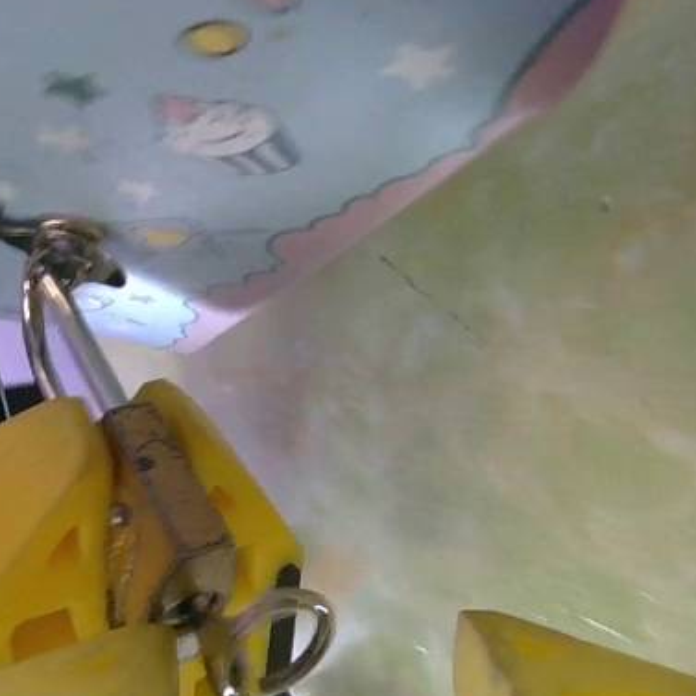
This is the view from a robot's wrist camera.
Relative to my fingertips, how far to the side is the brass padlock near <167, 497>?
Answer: Left by 1.8 cm.
